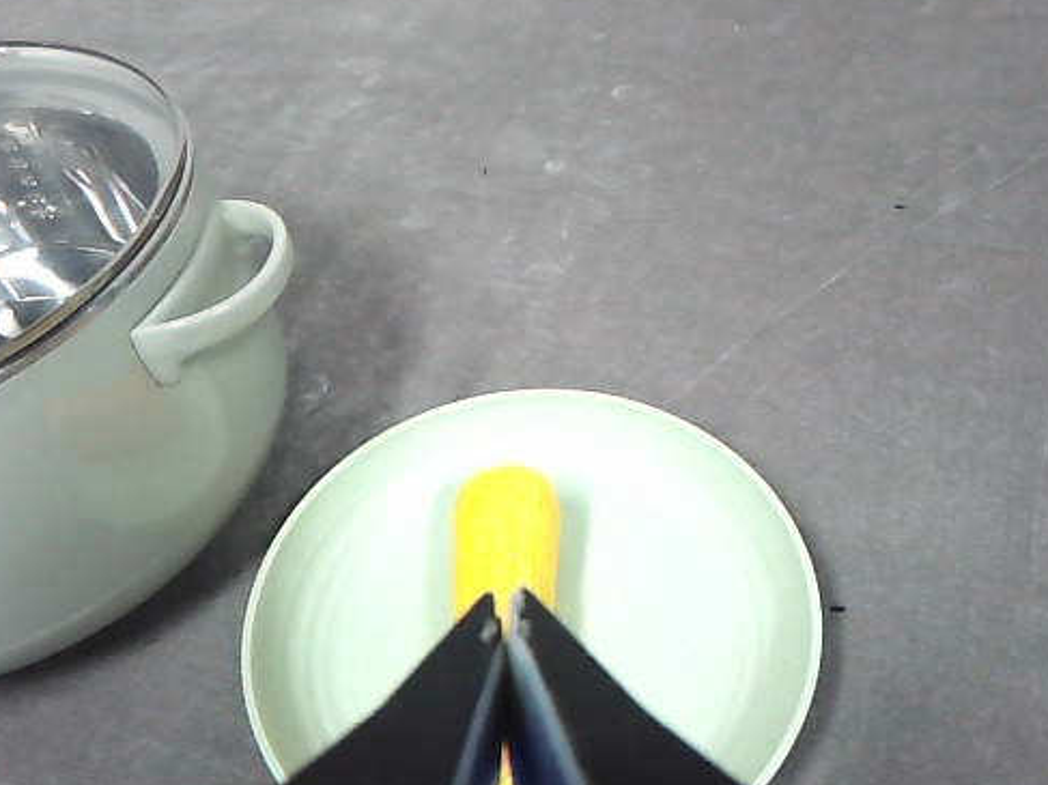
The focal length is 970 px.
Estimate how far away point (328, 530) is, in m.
0.379
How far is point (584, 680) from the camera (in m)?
0.102
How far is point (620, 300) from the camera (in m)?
0.472
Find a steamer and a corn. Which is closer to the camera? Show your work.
Steamer: at (37, 476), depth ≈ 30.0 cm
Corn: at (508, 530), depth ≈ 34.0 cm
Compare the depths: 30.0 < 34.0
Closer: steamer
